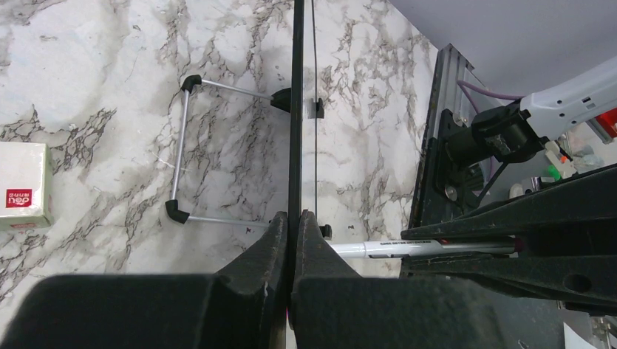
Question: Depth of the small white box near <20, 187> from the viewer? Use m.
Answer: Roughly 0.214 metres from the viewpoint.

Question: Estimate the camera's range to the surface at <43, 186>. Use m.
Answer: 0.222 metres.

Question: Would you say the surface at <438, 154> is behind the surface at <114, 107>, depth-wise, from the camera's view? (Y/N)
Answer: Y

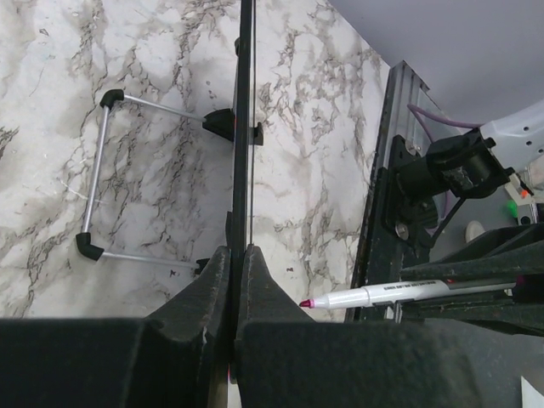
Question: Depth of the surface at <470, 302> from the viewer? Use m.
Answer: Roughly 0.185 metres from the viewpoint.

Question: Estimate the camera's range to the marker near <394, 294>. Use m.
Answer: 0.180 metres.

Question: Would you say the surface at <42, 314> is behind the surface at <167, 387>, depth-wise, from the camera's view? (Y/N)
Answer: Y

